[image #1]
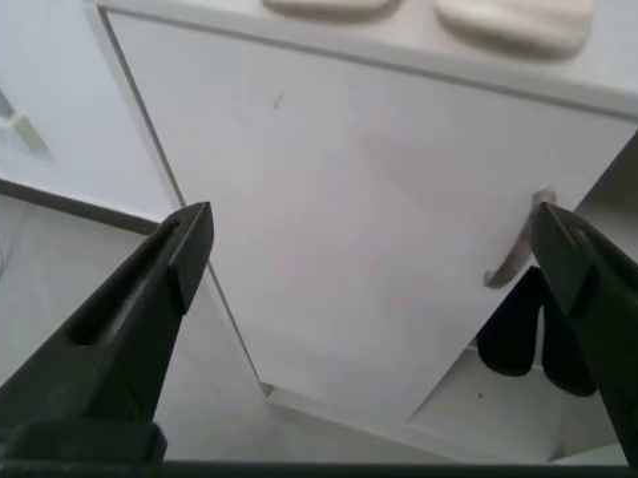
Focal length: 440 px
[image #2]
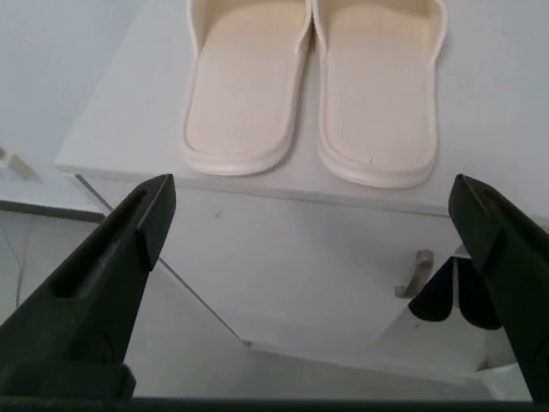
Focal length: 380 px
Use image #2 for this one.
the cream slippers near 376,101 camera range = 28.7 cm
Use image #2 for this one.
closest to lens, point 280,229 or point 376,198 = point 376,198
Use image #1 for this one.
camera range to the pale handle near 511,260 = 31.5 cm
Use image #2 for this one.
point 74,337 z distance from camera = 7.1 cm
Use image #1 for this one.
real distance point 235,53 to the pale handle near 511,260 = 23.5 cm
